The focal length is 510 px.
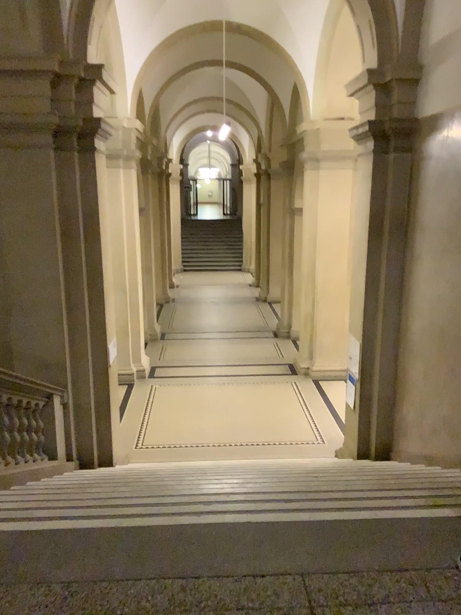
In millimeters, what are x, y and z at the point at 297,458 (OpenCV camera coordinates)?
(672, 1556, 4996)

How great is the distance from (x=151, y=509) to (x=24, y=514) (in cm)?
52

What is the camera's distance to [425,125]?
475 centimetres

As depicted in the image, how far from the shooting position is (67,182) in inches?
196

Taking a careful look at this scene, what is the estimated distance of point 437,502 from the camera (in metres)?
2.32

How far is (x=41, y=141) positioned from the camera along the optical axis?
4.84 m

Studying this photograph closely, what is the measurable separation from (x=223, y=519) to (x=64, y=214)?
12.3ft

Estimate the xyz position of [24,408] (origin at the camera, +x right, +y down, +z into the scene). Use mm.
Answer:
(-1701, 891, 4199)

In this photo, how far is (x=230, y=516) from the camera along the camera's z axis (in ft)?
6.74

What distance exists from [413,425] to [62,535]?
12.6 feet

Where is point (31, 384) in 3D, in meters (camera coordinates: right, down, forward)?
(-1.65, 0.69, 4.22)

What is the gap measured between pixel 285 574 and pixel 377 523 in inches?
18.2

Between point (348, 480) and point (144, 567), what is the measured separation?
1589mm

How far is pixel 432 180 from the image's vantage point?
467cm

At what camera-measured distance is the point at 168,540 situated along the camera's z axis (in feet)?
6.29

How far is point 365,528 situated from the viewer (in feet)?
6.48

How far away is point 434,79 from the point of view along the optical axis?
178 inches
